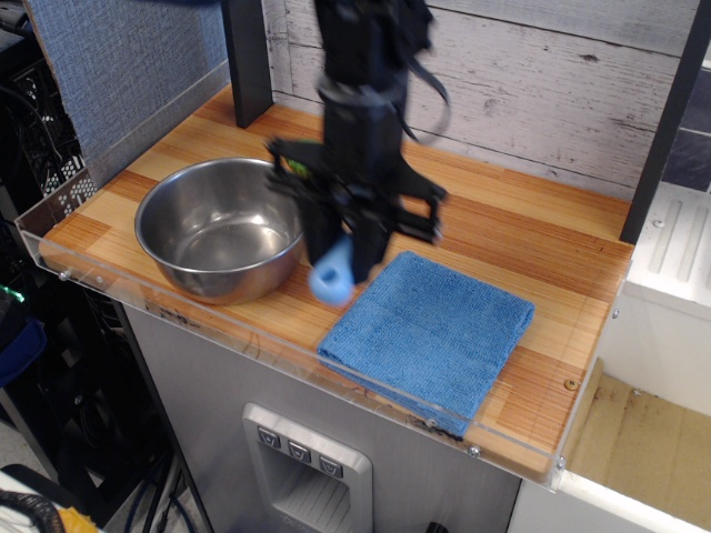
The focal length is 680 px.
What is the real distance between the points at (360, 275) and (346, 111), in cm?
9.5
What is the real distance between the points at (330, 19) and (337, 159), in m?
0.07
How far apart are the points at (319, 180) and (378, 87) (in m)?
0.07
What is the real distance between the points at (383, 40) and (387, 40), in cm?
0.3
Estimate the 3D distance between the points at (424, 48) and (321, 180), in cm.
8.7
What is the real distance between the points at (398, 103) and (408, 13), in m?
0.06
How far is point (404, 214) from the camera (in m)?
0.35
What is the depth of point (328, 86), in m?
0.32
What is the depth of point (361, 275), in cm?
37.4
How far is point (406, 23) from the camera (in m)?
0.29
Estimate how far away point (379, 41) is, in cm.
29.6
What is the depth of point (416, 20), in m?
0.30
